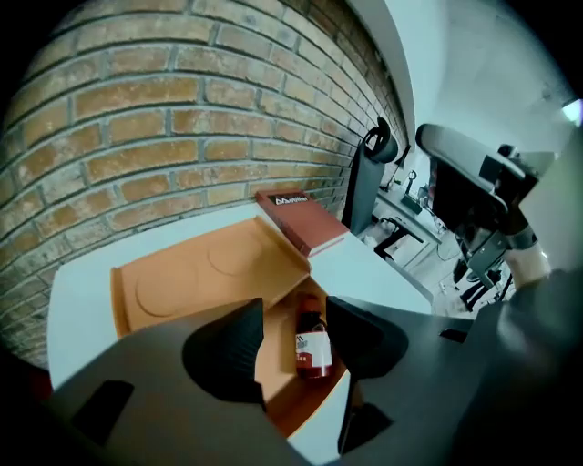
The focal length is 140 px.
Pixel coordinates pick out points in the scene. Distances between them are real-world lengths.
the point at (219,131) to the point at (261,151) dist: 12.1cm
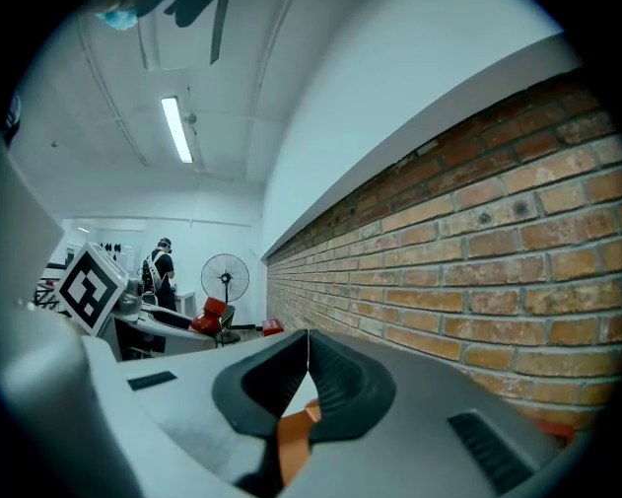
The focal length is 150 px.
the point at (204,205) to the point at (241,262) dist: 152.1cm
